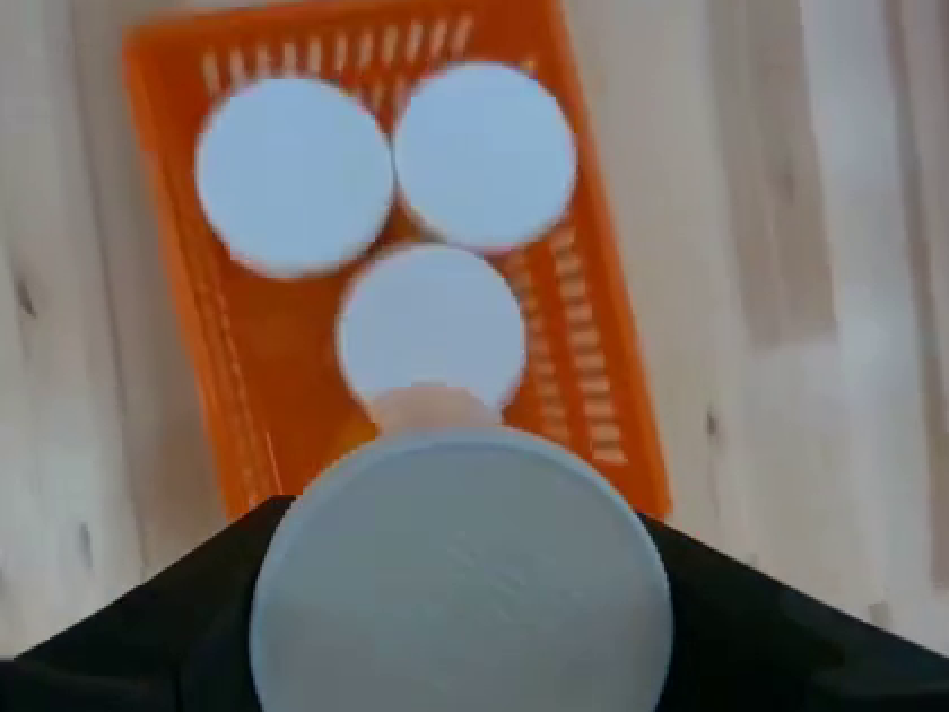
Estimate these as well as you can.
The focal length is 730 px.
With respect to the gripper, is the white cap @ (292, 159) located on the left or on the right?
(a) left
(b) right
(a) left
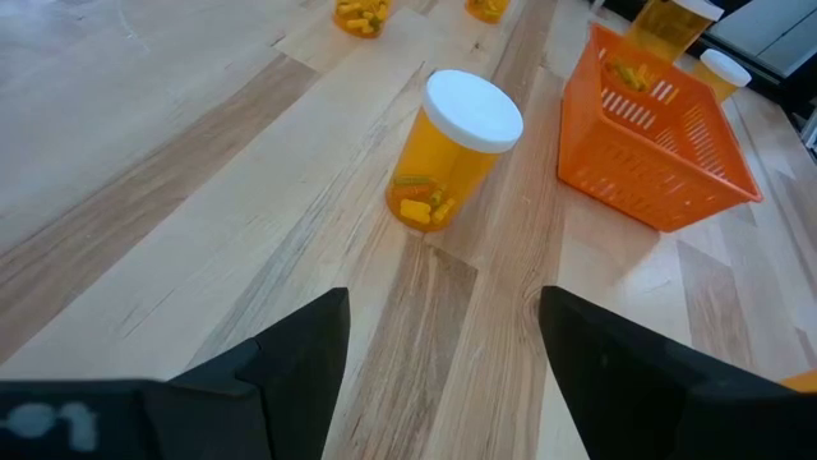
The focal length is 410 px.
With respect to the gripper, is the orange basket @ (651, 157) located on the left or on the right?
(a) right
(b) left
(a) right
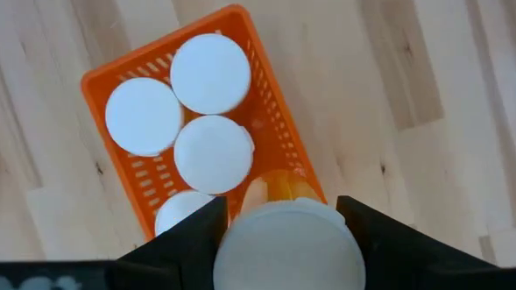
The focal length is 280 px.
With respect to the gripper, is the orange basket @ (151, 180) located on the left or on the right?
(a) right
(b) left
(b) left
